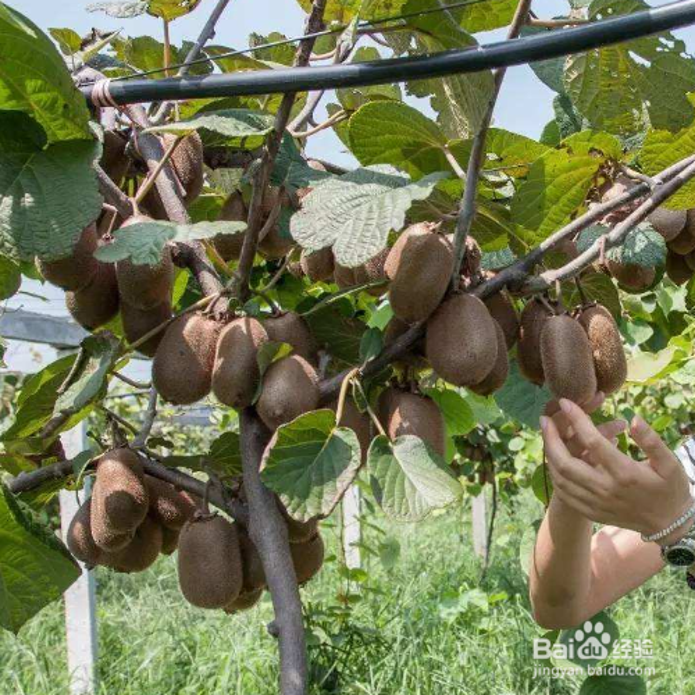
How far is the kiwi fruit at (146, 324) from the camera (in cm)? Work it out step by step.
Edge pixels: (148, 309), (148, 357)
True span ≈ 4.6 cm
Span in pixels = 357 - 309 = 48 px
Focal length ≈ 950 px
Depth = focal length × true span / span in pixels = 950 × 4.6 / 48 = 91.0 cm
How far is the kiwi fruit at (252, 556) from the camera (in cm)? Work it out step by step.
Edge pixels: (245, 530), (249, 591)
True span ≈ 6.2 cm
Span in pixels = √((249 - 245)² + (591 - 530)²) = 61 px
Depth = focal length × true span / span in pixels = 950 × 6.2 / 61 = 96.6 cm
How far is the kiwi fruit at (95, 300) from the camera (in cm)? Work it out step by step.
Edge pixels: (67, 310), (114, 266)
True span ≈ 6.0 cm
Span in pixels = √((114 - 67)² + (310 - 266)²) = 64 px
Depth = focal length × true span / span in pixels = 950 × 6.0 / 64 = 89.1 cm
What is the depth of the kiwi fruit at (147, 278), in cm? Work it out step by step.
Edge pixels: (144, 215), (144, 310)
True span ≈ 8.5 cm
Span in pixels = 310 - 215 = 95 px
Depth = focal length × true span / span in pixels = 950 × 8.5 / 95 = 85.0 cm
